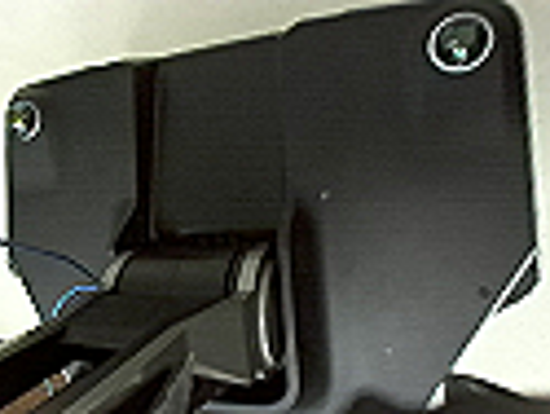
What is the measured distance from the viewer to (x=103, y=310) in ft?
1.069

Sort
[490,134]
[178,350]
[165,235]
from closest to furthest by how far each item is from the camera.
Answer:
[178,350] < [490,134] < [165,235]

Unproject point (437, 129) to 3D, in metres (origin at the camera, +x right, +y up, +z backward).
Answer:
(0.156, 0.074, -0.391)

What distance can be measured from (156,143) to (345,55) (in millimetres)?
264

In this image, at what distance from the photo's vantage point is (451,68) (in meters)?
0.380

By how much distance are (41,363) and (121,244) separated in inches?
7.93

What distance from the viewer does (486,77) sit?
1.234 ft

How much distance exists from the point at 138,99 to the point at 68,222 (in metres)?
0.193

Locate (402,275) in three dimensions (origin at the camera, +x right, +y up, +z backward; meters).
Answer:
(0.125, -0.068, -0.399)

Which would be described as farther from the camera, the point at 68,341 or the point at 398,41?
the point at 398,41

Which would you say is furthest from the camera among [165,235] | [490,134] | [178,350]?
[165,235]

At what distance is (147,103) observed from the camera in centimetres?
51.5

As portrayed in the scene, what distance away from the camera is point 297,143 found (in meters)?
0.421

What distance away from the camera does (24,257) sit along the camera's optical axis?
55.1 cm

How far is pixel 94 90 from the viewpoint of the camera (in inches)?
20.29

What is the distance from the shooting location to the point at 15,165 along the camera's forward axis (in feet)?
1.820

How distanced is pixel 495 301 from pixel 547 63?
41.1 cm

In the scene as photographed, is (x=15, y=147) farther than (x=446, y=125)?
Yes

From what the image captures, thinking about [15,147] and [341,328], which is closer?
[341,328]

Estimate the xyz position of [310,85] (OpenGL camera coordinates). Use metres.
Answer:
(0.036, 0.127, -0.418)

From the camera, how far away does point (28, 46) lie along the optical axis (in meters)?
0.859

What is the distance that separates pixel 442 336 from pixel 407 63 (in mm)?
267

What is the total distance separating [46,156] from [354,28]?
43.5cm
